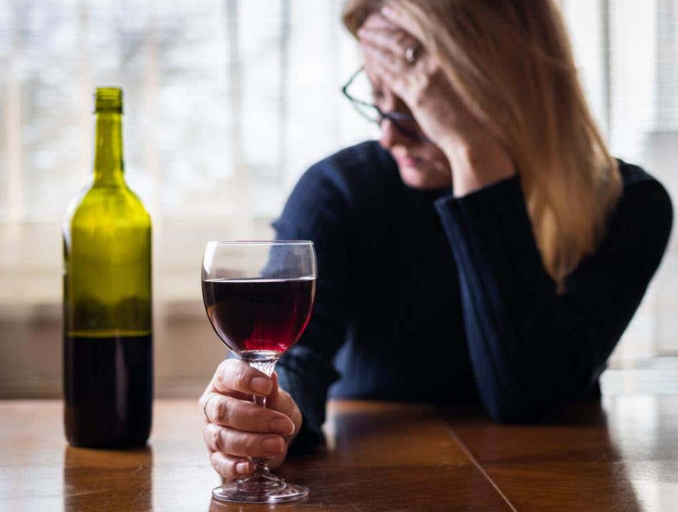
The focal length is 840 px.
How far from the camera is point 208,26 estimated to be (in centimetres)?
248

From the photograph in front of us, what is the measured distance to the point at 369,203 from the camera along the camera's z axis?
4.86 feet

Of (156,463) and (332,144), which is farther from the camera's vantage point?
(332,144)

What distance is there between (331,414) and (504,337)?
27cm

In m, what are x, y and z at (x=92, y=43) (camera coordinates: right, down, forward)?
(-0.73, -0.63, 2.48)

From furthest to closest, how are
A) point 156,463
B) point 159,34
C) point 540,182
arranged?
point 159,34
point 540,182
point 156,463

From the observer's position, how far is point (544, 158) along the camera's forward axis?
1.39 m

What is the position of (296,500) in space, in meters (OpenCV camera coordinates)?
(-0.04, 0.21, 0.73)

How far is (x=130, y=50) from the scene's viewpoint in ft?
8.17

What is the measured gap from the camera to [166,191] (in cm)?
249

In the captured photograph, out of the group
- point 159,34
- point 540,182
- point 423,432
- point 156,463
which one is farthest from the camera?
point 159,34

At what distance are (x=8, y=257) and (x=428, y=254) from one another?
1504 millimetres

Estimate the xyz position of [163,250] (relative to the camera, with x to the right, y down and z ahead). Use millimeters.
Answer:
(-520, -18, 2483)

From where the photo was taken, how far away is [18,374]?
2495 mm

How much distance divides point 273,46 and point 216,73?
187 mm

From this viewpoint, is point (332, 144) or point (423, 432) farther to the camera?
point (332, 144)

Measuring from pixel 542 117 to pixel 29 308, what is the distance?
67.0 inches

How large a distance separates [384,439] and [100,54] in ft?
6.04

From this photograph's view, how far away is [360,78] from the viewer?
2.51 m

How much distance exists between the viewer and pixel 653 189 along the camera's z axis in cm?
143

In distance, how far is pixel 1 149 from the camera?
249 cm

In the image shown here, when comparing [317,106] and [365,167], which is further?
[317,106]

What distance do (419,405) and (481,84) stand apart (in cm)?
51
